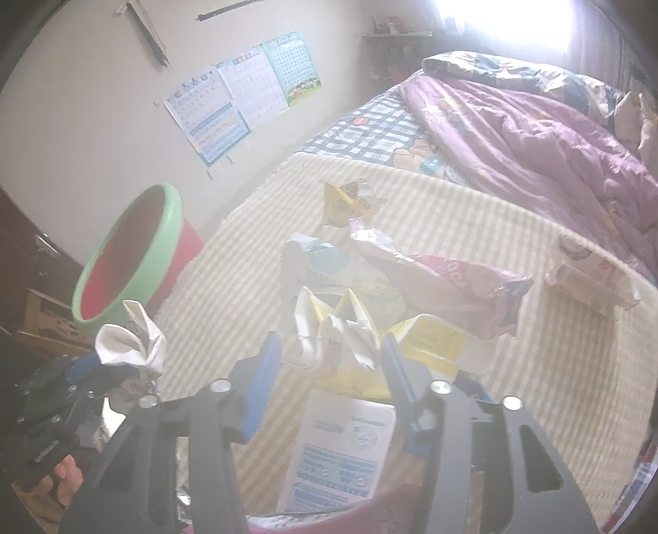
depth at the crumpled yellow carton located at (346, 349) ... 0.113 m
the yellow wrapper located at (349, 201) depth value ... 0.210 m
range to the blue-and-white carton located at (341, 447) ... 0.114 m
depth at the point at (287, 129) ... 1.682 m
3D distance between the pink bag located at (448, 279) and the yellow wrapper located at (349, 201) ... 0.107 m
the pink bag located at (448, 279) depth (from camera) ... 0.152 m
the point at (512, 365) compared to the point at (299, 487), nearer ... the point at (299, 487)
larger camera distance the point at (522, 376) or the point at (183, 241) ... the point at (183, 241)
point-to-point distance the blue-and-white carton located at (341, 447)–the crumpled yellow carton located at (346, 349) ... 0.059 m
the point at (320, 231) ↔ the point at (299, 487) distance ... 0.213 m
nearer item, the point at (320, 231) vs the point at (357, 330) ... the point at (357, 330)
